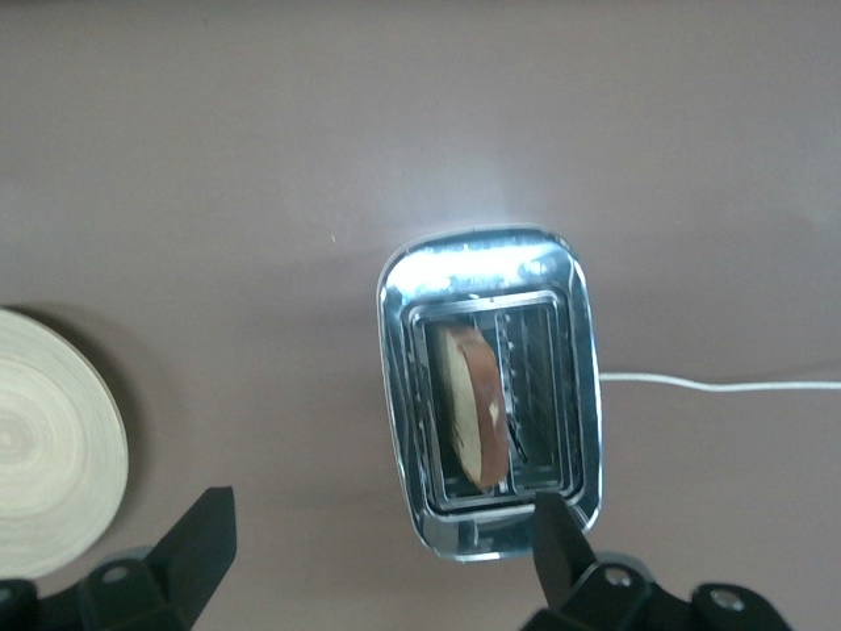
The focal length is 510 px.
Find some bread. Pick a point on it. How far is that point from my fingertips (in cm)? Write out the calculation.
Where the fingertips would meet: pixel (390, 502), depth ≈ 16.4 cm
Bread: pixel (465, 358), depth ≈ 32.4 cm
Forward = object depth - fingertip depth = 32.4 - 16.4 = 16.0 cm
Right of the fingertips ≈ 3.7 cm
Down from the fingertips ≈ -3.4 cm
Straight-line distance = √(forward² + right² + down²) = √(16.0² + 3.7² + (-3.4)²) = 16.8 cm
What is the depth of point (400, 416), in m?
0.380
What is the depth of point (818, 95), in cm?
51.3
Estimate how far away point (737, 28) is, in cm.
50.5
